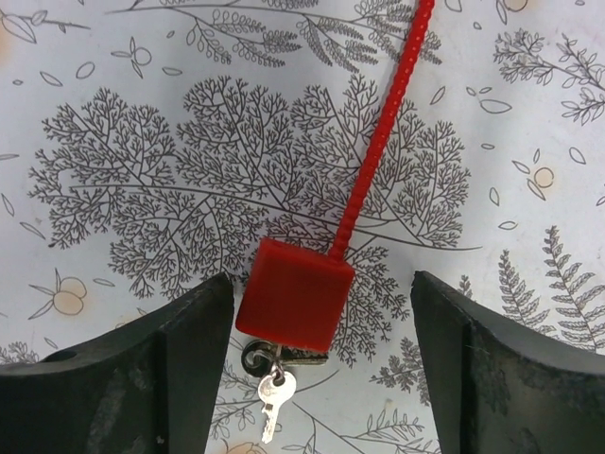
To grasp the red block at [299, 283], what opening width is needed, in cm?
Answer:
About 3.2 cm.
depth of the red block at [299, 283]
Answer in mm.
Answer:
About 133 mm.
